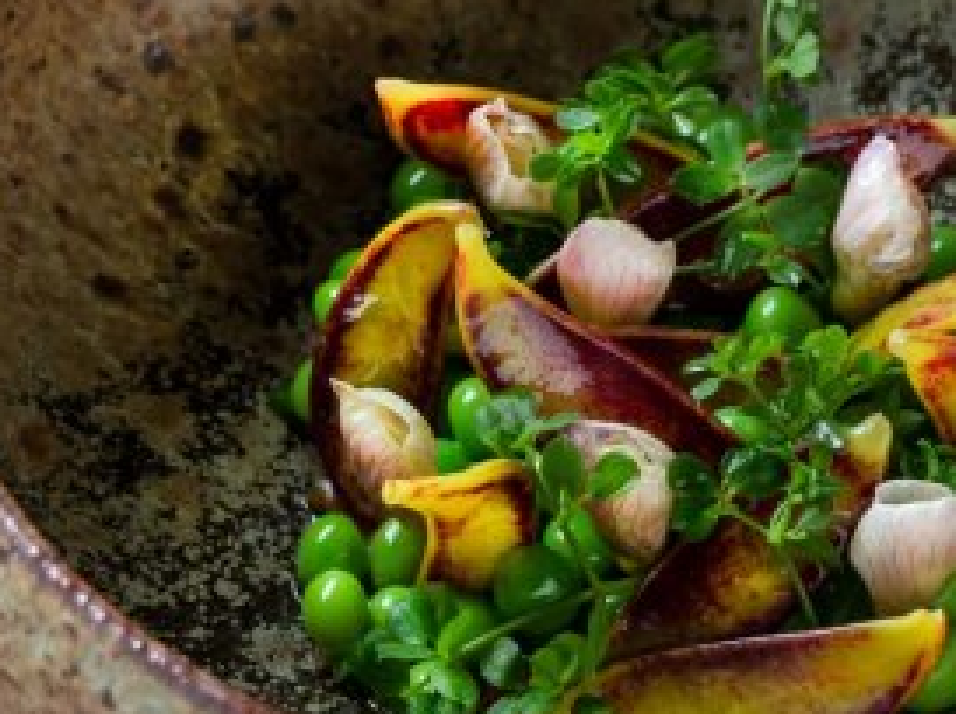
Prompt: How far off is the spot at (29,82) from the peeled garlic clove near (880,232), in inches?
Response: 4.3

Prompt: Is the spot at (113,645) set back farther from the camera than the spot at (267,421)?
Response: No.

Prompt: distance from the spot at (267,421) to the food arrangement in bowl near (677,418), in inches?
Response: 2.4

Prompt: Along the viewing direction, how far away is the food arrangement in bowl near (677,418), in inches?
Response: 20.3

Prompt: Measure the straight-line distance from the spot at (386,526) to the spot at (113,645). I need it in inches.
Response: 2.6

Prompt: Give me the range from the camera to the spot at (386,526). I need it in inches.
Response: 20.2

